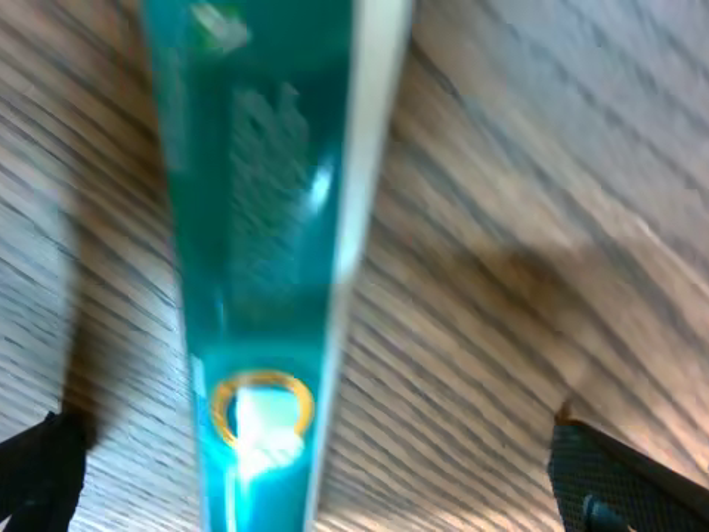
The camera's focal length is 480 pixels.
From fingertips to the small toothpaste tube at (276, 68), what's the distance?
Around 2.7 in to the small toothpaste tube at (276, 68).

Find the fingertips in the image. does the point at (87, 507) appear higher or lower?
In the image, the point at (87, 507) appears lower than the fingertips.

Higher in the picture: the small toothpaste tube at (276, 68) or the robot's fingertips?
The small toothpaste tube at (276, 68) is higher in the picture.

